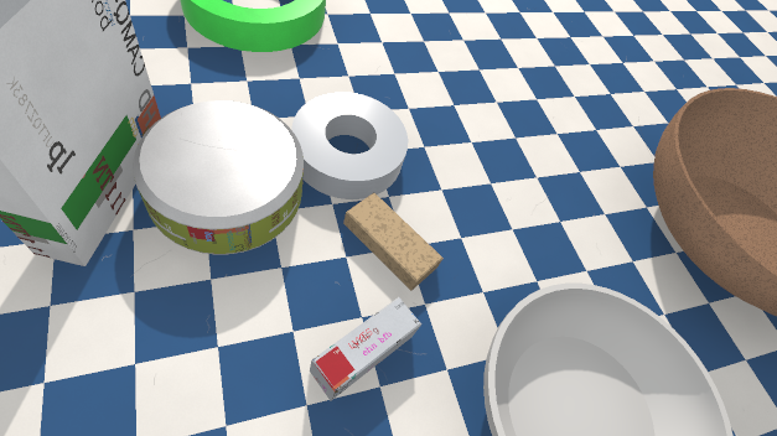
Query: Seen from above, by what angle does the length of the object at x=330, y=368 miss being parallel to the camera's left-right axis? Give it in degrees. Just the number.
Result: 40
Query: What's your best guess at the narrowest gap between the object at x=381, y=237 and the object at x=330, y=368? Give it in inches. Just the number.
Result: 0.7
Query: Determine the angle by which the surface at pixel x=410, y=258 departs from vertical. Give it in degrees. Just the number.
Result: 90
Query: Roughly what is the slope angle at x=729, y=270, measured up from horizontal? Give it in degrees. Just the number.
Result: 74
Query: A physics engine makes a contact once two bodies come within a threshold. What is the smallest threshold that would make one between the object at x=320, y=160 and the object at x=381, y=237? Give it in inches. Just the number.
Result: 0.2
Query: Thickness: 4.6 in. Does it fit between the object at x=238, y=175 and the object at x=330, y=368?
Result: No
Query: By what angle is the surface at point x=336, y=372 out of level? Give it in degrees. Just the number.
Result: 0
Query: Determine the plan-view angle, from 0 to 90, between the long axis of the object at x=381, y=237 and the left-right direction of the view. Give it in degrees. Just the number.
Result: 45
